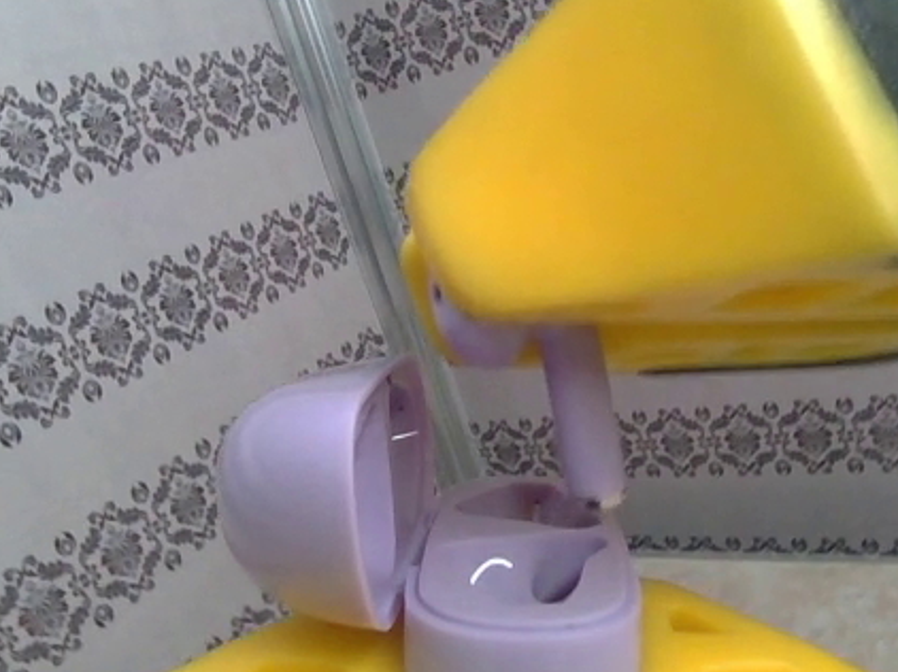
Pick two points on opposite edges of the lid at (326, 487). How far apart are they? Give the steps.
Physical span ≈ 2.3 cm
Edges: (326, 371), (326, 619)
Span in the image = 619 - 371 = 248 px
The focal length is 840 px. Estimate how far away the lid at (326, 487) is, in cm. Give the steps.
Depth = focal length × physical span / span in the image = 840 × 2.3 / 248 = 7.8 cm
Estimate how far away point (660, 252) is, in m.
0.06
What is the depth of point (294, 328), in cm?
71.6
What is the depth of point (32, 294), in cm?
52.6
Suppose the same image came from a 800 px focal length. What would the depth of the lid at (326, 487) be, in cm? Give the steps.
Depth = focal length × physical span / span in the image = 800 × 2.3 / 248 = 7.4 cm
